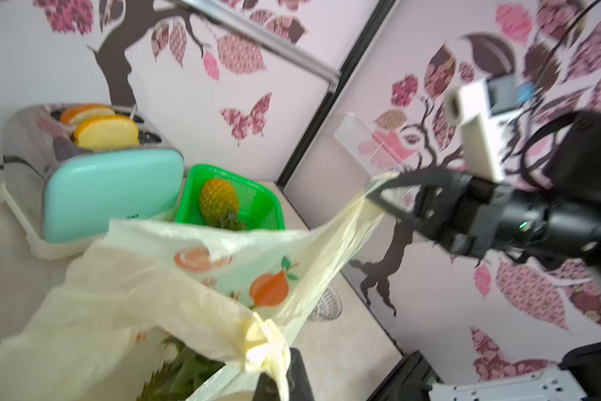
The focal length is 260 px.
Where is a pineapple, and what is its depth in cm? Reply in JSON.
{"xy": [220, 204], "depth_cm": 64.8}
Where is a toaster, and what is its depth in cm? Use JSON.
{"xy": [69, 186], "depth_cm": 39.0}
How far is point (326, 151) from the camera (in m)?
0.97
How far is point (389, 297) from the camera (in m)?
0.83
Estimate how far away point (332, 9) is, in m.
0.72
